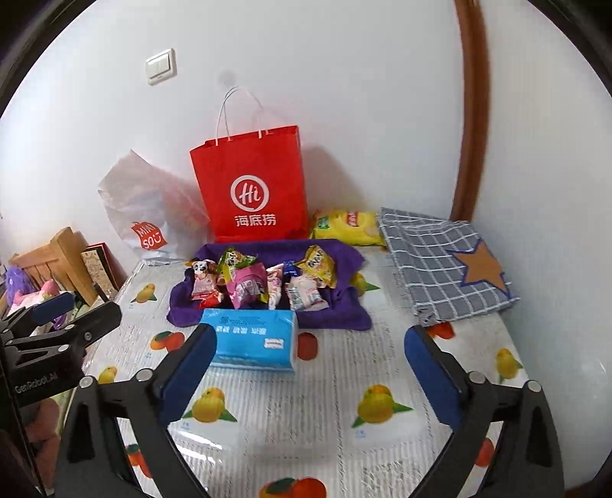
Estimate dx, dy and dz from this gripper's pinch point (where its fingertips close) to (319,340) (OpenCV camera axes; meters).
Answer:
(0.013, 0.094, 0.242)

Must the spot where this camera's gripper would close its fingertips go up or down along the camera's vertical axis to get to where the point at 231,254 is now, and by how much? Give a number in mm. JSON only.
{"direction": "up", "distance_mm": 48}

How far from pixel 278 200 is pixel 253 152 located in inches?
4.48

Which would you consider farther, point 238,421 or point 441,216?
point 441,216

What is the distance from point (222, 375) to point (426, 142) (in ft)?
2.274

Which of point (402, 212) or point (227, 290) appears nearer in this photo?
point (227, 290)

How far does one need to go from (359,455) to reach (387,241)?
40.3cm

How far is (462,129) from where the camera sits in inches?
18.80

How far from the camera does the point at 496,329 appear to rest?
0.334 metres

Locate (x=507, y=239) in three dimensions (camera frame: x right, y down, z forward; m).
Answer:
(0.476, -0.051, 0.423)

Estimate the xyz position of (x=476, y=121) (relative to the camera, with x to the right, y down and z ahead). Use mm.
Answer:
(434, -363, 421)

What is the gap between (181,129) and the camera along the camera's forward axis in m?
0.471

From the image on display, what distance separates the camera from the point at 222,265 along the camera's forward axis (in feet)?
1.467

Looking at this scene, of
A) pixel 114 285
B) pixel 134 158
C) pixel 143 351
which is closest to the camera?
pixel 143 351

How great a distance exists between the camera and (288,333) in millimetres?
319

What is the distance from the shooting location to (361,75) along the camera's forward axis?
16.43 inches

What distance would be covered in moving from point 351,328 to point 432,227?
0.373 metres

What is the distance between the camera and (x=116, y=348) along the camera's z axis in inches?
13.60

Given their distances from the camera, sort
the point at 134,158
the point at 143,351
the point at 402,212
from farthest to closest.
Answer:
the point at 402,212
the point at 134,158
the point at 143,351

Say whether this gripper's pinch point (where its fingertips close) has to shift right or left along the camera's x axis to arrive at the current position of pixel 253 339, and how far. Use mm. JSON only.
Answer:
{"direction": "left", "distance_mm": 82}

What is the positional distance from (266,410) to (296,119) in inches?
23.01

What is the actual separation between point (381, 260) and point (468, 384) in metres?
0.464

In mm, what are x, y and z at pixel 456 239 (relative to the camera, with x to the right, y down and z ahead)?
(368, -52, 512)

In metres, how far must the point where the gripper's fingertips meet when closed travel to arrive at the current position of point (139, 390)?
0.095

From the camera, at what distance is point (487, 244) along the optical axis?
0.513 metres

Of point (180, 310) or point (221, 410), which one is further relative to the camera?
point (180, 310)

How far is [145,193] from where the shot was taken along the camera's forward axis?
1.342ft
